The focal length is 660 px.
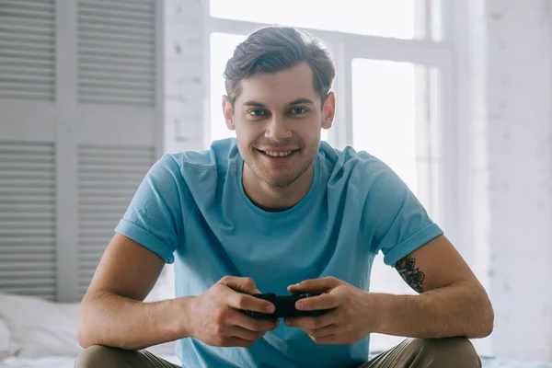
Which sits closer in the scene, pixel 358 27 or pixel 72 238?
pixel 72 238

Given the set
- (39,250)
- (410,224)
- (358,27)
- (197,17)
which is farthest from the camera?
(358,27)

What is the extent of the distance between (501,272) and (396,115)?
114cm

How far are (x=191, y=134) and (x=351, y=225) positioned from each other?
5.94 feet

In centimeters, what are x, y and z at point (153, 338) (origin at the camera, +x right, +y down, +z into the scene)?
(-24, 30, 131)

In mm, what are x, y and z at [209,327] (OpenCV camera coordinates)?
(-123, 266, 1228)

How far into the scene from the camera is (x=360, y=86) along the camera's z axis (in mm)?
3930

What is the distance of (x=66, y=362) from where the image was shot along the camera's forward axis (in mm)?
2111

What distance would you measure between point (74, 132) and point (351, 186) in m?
1.60

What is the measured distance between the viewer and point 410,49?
13.4 feet

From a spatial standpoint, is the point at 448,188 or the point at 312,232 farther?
the point at 448,188

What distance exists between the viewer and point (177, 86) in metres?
3.22

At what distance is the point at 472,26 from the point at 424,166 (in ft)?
3.00

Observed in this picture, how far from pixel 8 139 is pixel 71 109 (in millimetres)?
283

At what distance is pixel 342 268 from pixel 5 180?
1685mm

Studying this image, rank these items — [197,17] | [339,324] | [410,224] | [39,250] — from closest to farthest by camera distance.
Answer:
[339,324], [410,224], [39,250], [197,17]

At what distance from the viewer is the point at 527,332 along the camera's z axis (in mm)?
4074

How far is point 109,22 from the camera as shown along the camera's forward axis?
114 inches

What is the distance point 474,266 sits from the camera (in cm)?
408

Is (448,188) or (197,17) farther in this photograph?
(448,188)

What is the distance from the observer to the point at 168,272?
123 inches

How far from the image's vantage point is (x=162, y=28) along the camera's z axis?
299 centimetres

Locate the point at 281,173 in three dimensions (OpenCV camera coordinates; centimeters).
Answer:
(1, -2, 155)
